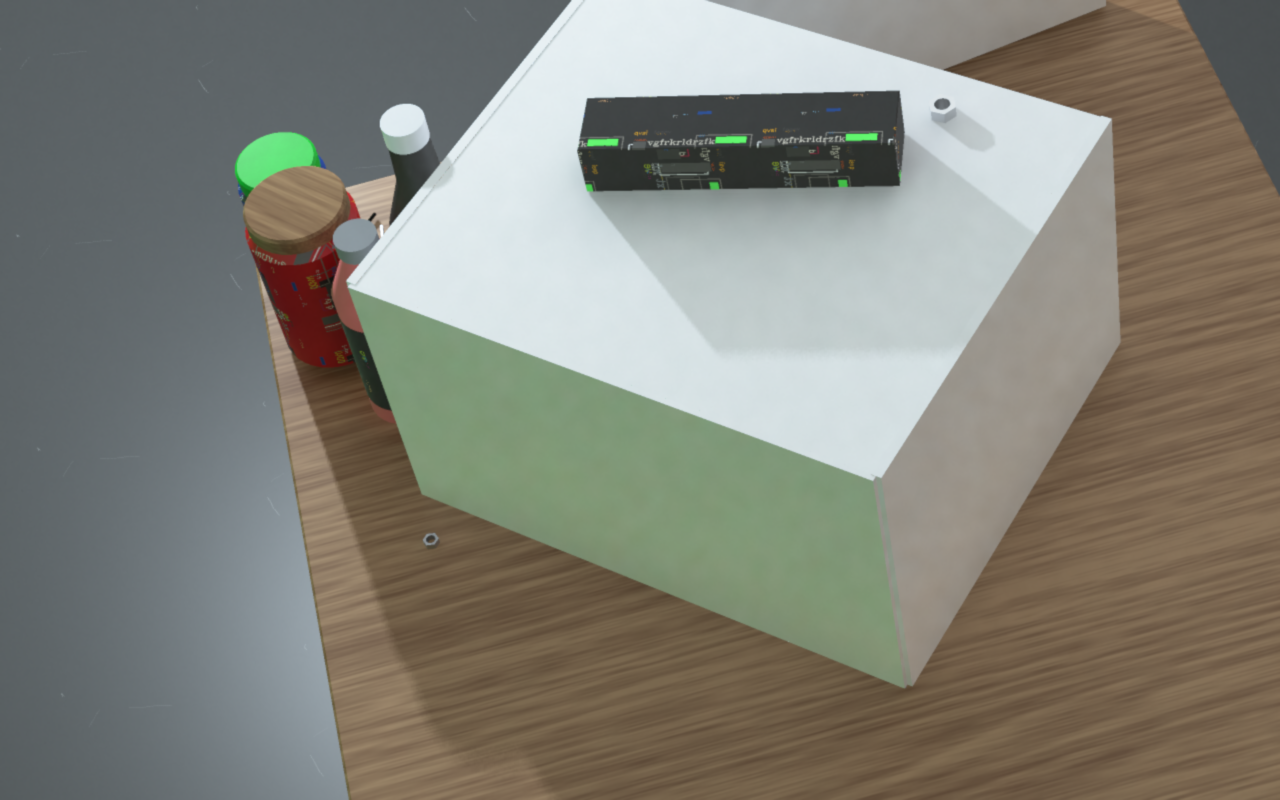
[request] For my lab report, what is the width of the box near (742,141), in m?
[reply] Roughly 0.06 m.
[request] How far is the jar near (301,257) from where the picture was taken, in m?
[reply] About 1.94 m from the camera.
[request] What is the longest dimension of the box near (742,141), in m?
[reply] 0.20 m, roughly.
